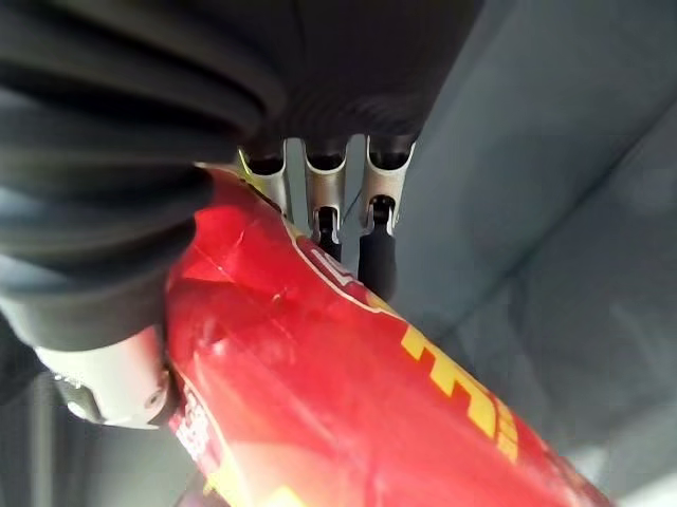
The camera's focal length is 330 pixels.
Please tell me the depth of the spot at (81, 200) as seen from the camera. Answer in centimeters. That's 4.9 cm.
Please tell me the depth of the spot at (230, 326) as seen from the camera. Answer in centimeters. That's 8.0 cm.
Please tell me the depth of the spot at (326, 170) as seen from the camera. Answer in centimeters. That's 12.9 cm.
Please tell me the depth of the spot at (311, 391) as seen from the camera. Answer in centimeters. That's 7.2 cm.
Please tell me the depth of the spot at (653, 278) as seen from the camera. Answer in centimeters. That's 29.1 cm.
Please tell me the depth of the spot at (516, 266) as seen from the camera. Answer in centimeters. That's 39.5 cm.
